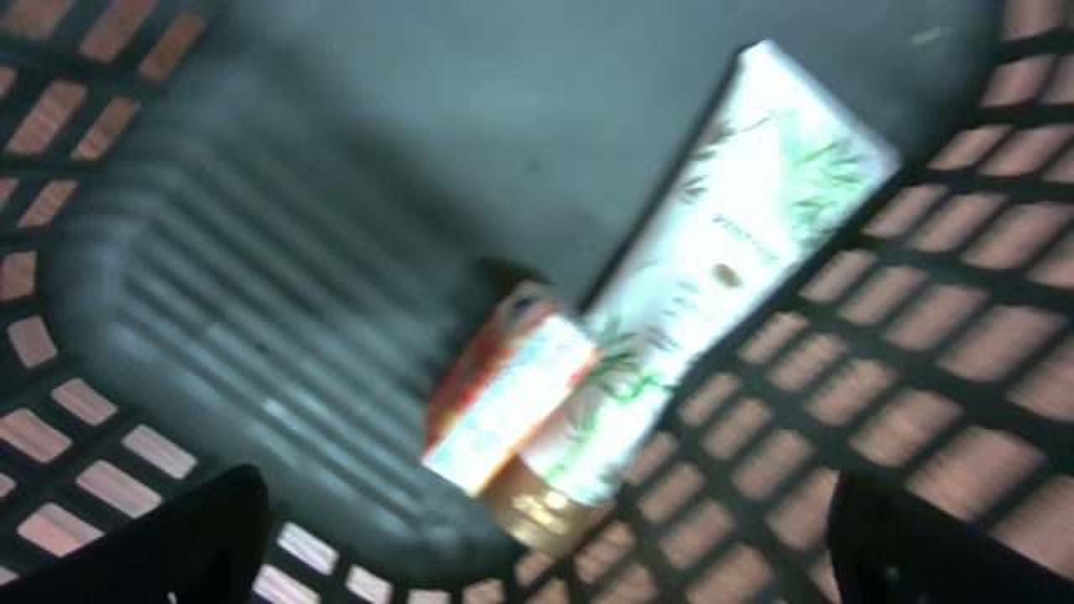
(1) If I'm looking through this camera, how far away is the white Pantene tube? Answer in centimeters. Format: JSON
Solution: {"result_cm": 21.2}
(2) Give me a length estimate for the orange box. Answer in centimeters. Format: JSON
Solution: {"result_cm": 7.3}
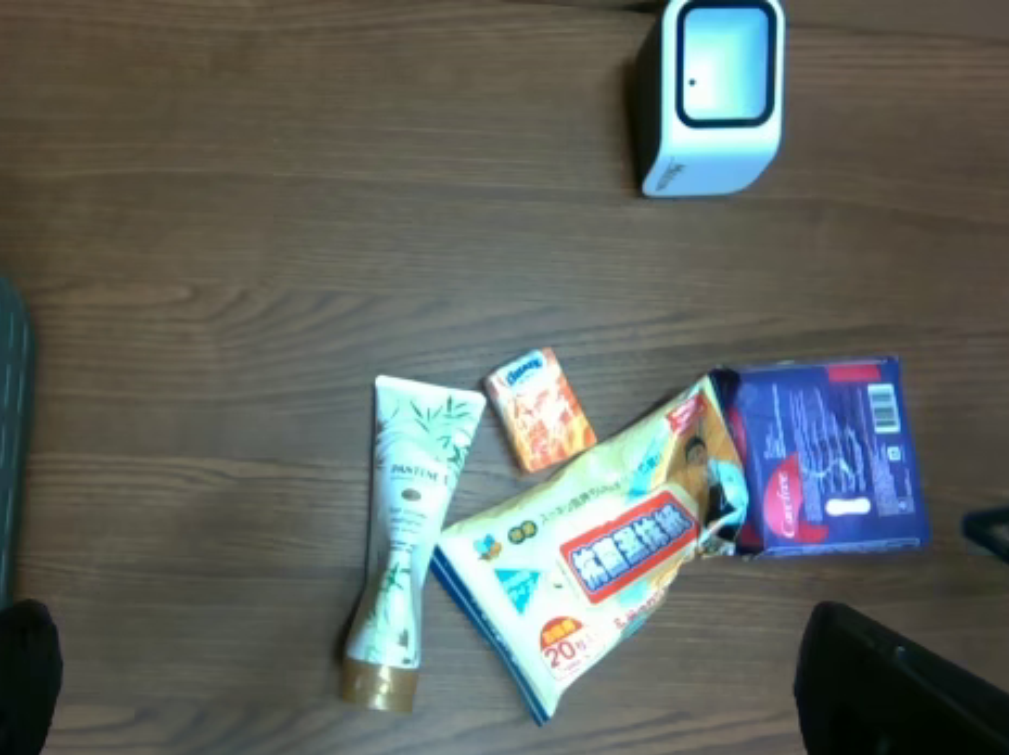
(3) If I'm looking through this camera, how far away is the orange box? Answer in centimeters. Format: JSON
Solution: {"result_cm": 48.4}
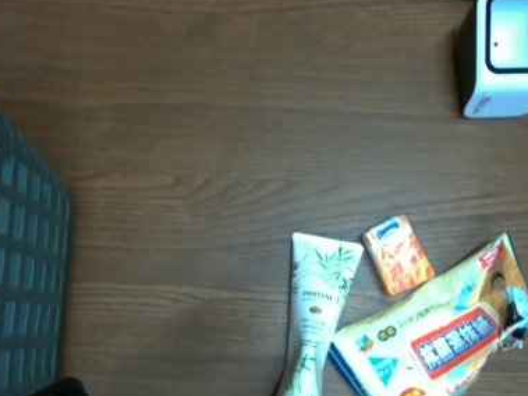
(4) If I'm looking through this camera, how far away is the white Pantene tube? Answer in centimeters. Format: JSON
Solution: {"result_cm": 48.1}
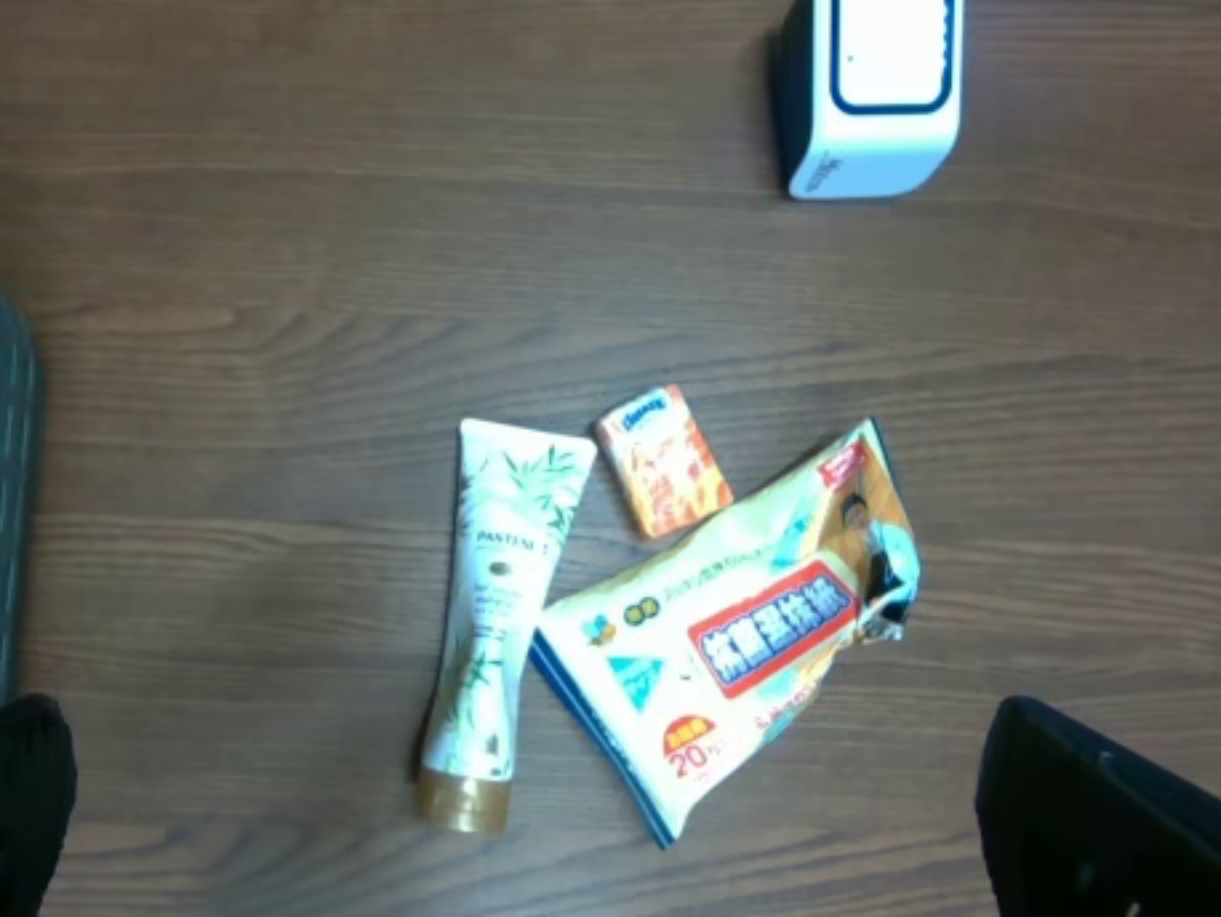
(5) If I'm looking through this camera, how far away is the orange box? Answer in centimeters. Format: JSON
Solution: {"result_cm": 48.3}
